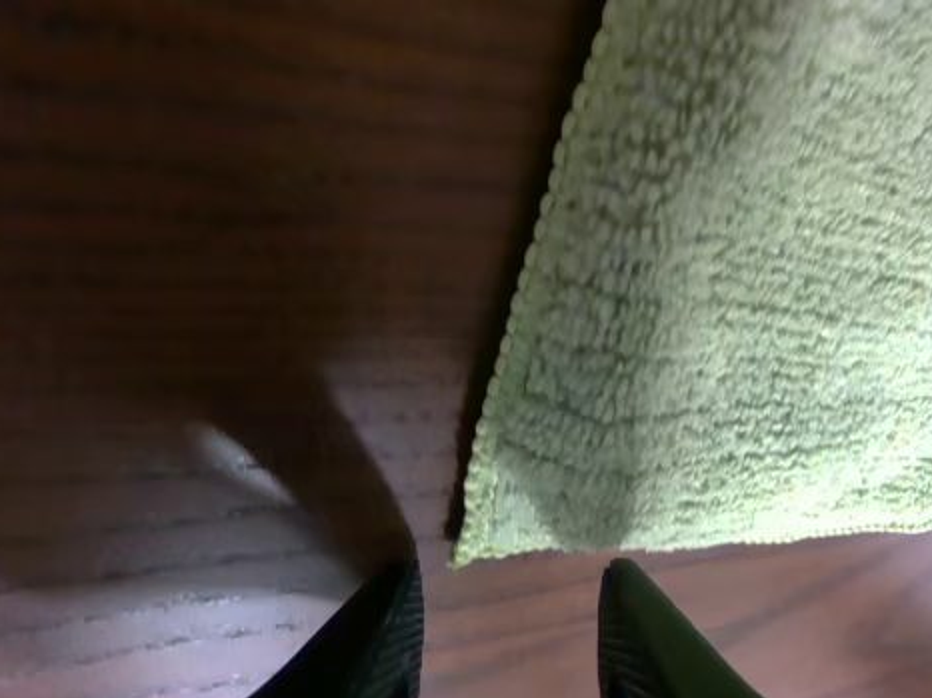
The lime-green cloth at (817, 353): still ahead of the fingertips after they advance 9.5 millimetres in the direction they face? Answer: yep
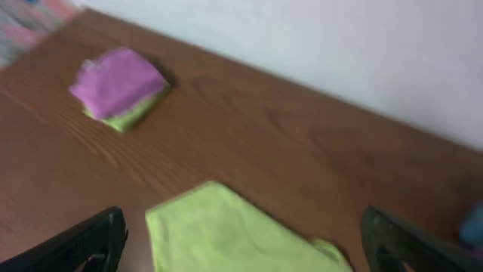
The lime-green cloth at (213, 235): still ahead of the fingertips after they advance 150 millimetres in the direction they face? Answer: yep
